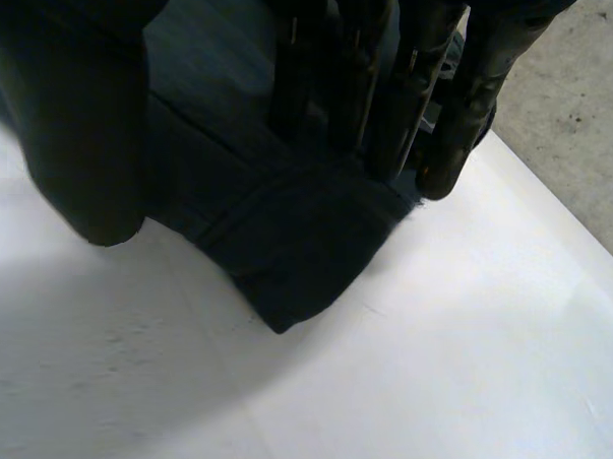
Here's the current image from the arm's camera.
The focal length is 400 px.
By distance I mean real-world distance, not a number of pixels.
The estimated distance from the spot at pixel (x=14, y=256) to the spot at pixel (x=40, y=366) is 2.9 centimetres.
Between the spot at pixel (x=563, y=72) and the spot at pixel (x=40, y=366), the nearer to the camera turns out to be the spot at pixel (x=40, y=366).
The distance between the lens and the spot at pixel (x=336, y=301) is 15.1 centimetres.
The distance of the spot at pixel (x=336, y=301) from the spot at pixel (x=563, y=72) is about 51.4 centimetres.
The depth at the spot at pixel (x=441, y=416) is 14.5 centimetres.
